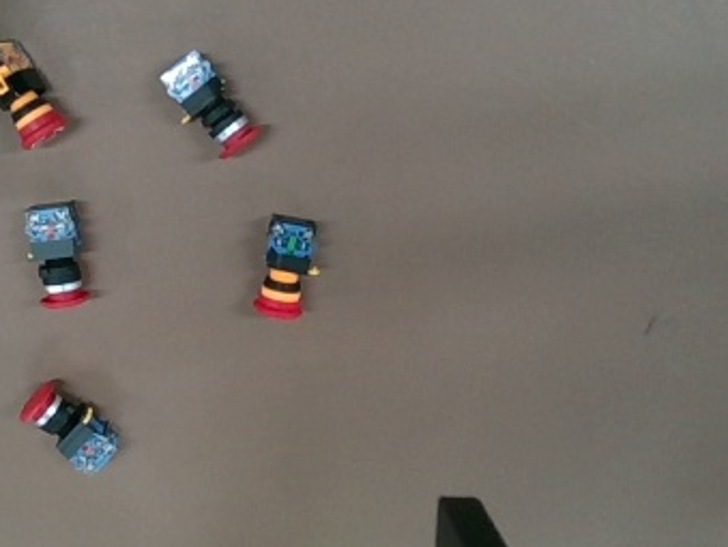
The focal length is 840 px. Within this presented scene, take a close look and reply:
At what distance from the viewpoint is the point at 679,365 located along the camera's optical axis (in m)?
0.731

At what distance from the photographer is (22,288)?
63.1 cm

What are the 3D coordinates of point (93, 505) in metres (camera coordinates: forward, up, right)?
(0.690, -0.197, -0.229)

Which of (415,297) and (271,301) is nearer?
(271,301)

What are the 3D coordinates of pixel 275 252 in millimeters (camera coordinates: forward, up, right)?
(623, 16, -67)

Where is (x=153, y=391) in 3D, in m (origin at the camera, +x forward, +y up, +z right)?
(0.670, -0.097, -0.172)

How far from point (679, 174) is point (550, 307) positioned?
14.3cm

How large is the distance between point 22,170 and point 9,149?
0.019m

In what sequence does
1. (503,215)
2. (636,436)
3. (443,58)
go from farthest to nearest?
(636,436) > (503,215) > (443,58)

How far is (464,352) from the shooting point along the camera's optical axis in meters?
0.701

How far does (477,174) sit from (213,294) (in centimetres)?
22.7

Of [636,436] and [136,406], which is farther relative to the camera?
[636,436]

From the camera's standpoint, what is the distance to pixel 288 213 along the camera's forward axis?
0.647 m

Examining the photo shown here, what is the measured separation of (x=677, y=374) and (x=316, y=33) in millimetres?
409

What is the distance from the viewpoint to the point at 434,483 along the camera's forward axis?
72.9cm

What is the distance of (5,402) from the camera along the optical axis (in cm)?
65.5

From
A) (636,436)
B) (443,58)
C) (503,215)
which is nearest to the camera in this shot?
(443,58)

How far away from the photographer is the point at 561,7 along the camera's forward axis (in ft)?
2.085

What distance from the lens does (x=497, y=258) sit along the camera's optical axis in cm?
68.2

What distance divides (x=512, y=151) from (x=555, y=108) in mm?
45

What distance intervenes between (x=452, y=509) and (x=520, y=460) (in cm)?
60.6

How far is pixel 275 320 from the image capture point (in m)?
0.669

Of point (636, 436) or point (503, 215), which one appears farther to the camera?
point (636, 436)
